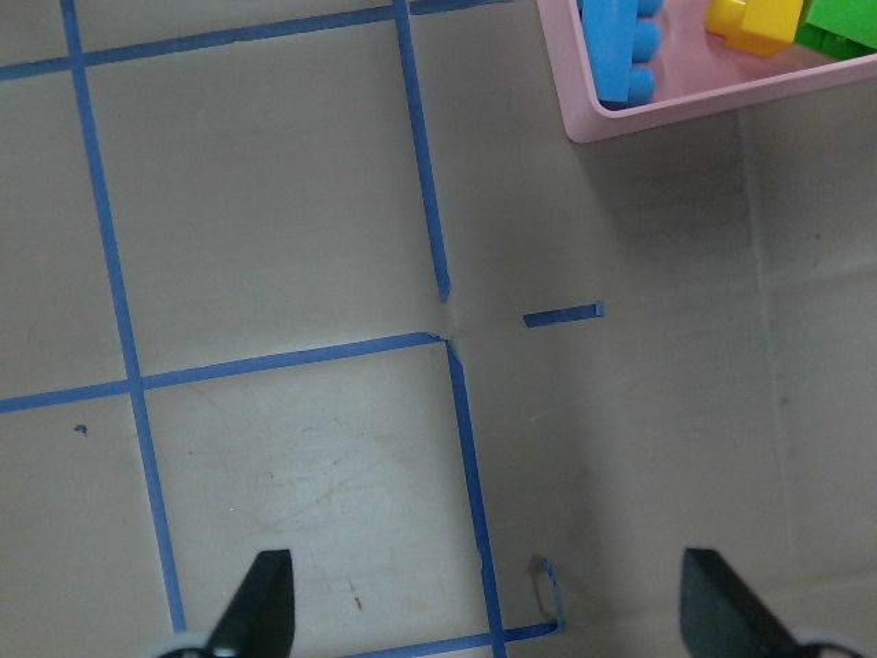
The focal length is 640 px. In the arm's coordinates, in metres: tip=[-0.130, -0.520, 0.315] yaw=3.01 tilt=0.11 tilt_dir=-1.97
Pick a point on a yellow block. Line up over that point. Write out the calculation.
Yellow block: pixel (754, 26)
Going straight down, the gripper lands at: (450, 403)
Error right in the image ≈ 0.219 m
Error up in the image ≈ 0.265 m
Image right, in the arm's axes = (cos(yaw), sin(yaw)) = (cos(3.01), sin(3.01)) = (-0.991, 0.131)
Image up, in the arm's axes = (-sin(yaw), cos(yaw)) = (-0.131, -0.991)
Move = error right · image right + error up · image up = 0.219 · (-0.991, 0.131) + 0.265 · (-0.131, -0.991) = (-0.252, -0.234) m
New position = tip + move = (-0.130, -0.520) + (-0.252, -0.234) = (-0.382, -0.754) m
Length of the move = √((-0.252)² + (-0.234)²) = 0.344 m
Lined up before moving (within 0.02 m)? 0.344 ≥ 0.02, so no
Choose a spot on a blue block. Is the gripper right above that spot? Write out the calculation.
Blue block: pixel (620, 40)
Going straight down, the gripper lands at: (450, 403)
Error right in the image ≈ 0.121 m
Error up in the image ≈ 0.252 m
Image right, in the arm's axes = (cos(yaw), sin(yaw)) = (cos(3.01), sin(3.01)) = (-0.991, 0.131)
Image up, in the arm's axes = (-sin(yaw), cos(yaw)) = (-0.131, -0.991)
Move = error right · image right + error up · image up = 0.121 · (-0.991, 0.131) + 0.252 · (-0.131, -0.991) = (-0.153, -0.234) m
New position = tip + move = (-0.130, -0.520) + (-0.153, -0.234) = (-0.283, -0.754) m
Length of the move = √((-0.153)² + (-0.234)²) = 0.280 m
Lined up (within 0.02 m)? 0.280 ≥ 0.02, so no
